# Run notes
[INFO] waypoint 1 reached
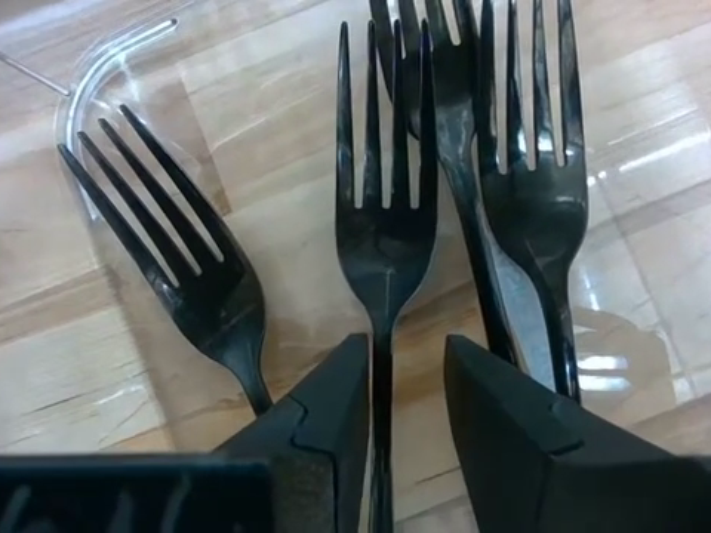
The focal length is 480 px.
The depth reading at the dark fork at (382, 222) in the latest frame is 4.5 inches.
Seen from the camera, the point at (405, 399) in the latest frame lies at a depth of 4.6 inches.
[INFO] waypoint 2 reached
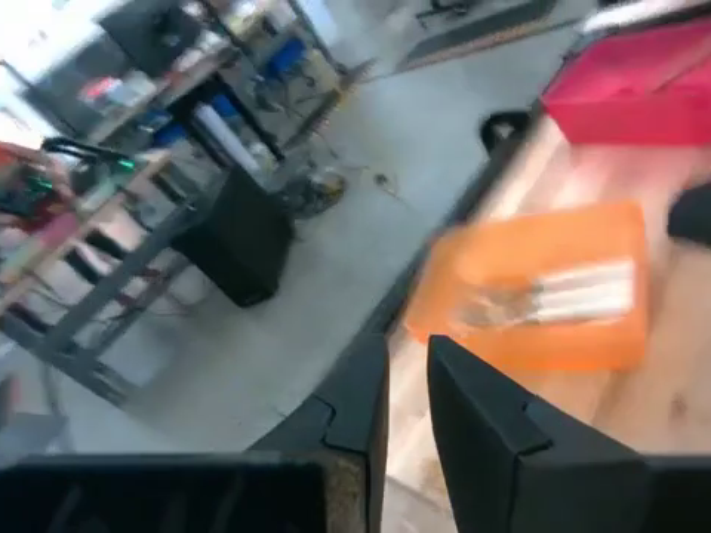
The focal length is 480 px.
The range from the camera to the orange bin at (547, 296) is 16.8 inches.
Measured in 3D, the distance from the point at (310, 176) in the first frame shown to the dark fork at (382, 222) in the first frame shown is 0.9 inches.
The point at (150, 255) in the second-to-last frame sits 4.7 inches from the camera.
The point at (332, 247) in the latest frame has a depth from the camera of 104.8 inches.
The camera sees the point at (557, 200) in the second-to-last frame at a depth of 4.4 inches.
